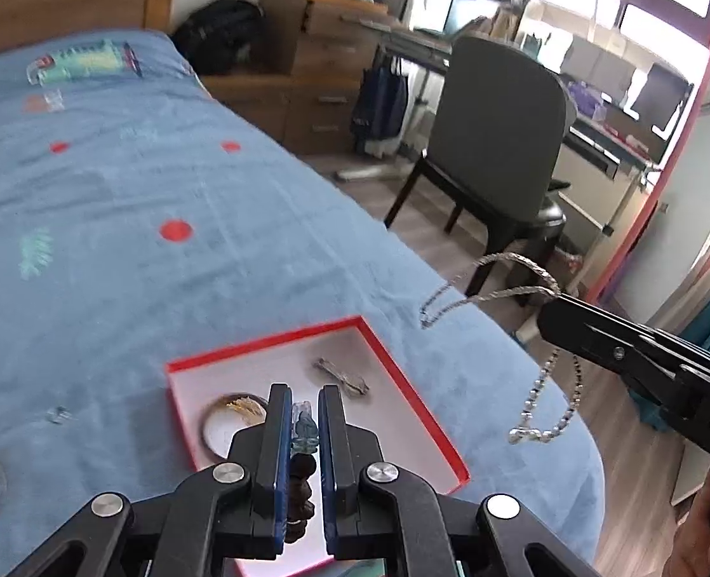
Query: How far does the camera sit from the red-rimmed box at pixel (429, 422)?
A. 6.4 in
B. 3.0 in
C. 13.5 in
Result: C. 13.5 in
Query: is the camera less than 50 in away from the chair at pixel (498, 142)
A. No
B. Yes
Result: B. Yes
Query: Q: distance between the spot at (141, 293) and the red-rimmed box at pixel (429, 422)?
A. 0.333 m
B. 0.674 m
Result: A. 0.333 m
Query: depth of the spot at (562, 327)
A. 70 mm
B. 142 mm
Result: B. 142 mm
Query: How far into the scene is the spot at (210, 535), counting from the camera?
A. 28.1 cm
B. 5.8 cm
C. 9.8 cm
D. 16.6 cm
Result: B. 5.8 cm
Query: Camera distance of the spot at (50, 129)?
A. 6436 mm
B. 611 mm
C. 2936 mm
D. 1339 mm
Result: B. 611 mm
